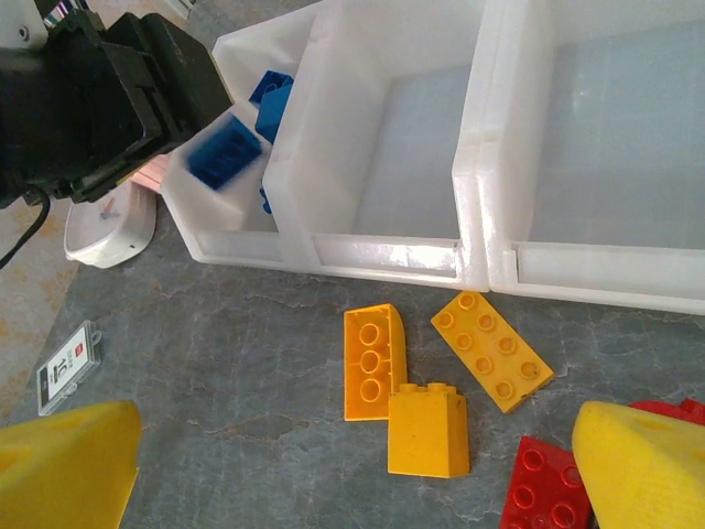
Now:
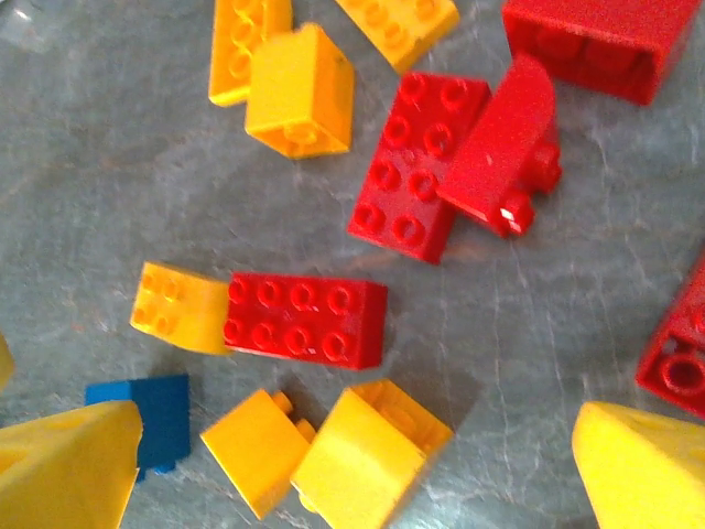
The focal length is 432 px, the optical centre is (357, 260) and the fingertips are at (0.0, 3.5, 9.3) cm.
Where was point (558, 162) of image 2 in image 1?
out of view
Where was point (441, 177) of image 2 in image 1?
out of view
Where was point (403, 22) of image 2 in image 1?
[511, 379]
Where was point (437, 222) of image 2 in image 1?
out of view
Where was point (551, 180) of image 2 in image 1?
out of view
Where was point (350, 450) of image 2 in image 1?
out of view
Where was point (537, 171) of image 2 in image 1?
out of view
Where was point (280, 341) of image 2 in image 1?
out of view
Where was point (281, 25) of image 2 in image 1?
[400, 356]
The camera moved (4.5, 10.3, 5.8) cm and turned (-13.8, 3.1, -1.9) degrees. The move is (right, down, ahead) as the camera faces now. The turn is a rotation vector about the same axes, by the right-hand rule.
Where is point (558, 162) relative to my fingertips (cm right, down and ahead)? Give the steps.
Match in image 1: out of view, so can't triangulate
Depth: about 13.1 cm
Right of the camera = (x - centre x) * depth / focal length = (558 - 357) * 13.1 / 432 = 6.1 cm
Down from the camera = (y - centre y) * depth / focal length = (162 - 260) * 13.1 / 432 = -3.0 cm
From the fingertips = (right, down, depth) - fingertips = (6.1, -3.0, 13.1) - (0.0, 3.5, 9.3) = (6.1, -6.5, 3.8) cm
Would the fingertips close on that exact spot? no
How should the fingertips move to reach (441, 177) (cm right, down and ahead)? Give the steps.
Match in image 1: out of view, so can't triangulate
Depth: about 14.4 cm
Right of the camera = (x - centre x) * depth / focal length = (441 - 357) * 14.4 / 432 = 2.8 cm
Down from the camera = (y - centre y) * depth / focal length = (177 - 260) * 14.4 / 432 = -2.8 cm
From the fingertips = (right, down, depth) - fingertips = (2.8, -2.8, 14.4) - (0.0, 3.5, 9.3) = (2.8, -6.3, 5.1) cm
Would the fingertips close on that exact spot? no
